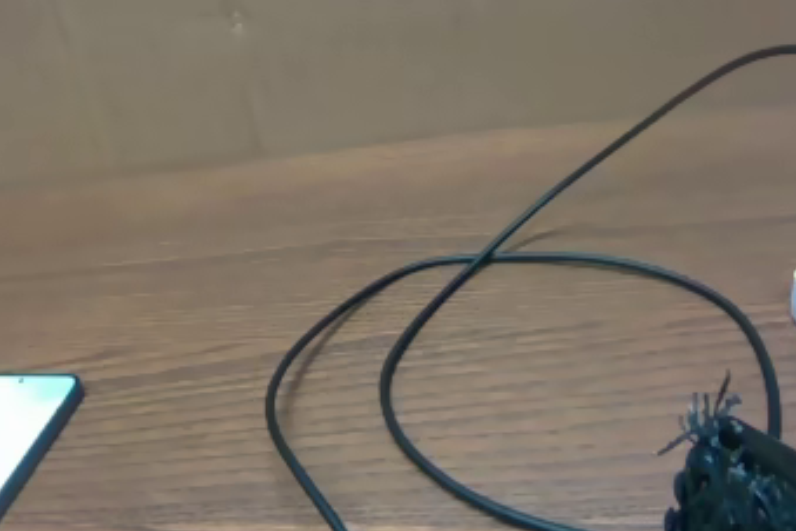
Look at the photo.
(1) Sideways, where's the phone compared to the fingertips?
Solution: About 16.4cm left, I think.
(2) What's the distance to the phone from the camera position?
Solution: I'd say 40.6cm.
